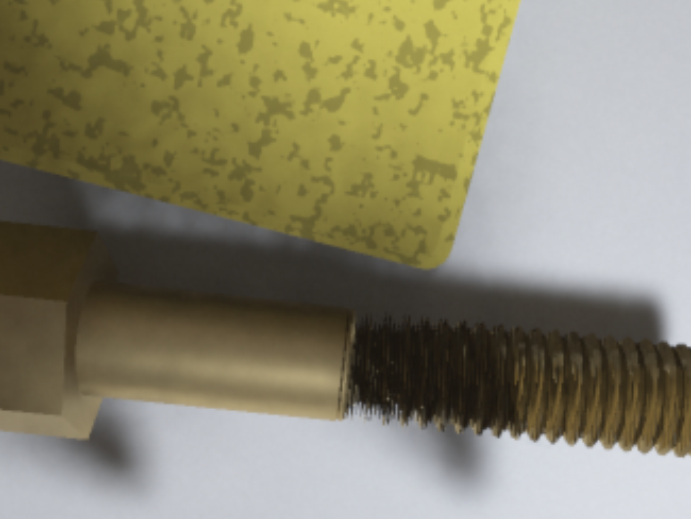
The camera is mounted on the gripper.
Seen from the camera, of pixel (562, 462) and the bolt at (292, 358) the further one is pixel (562, 462).
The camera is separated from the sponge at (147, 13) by 11 cm.
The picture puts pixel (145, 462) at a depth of 15 cm.
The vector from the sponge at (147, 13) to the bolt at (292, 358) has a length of 4 cm.
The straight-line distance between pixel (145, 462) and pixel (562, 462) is 6 cm.
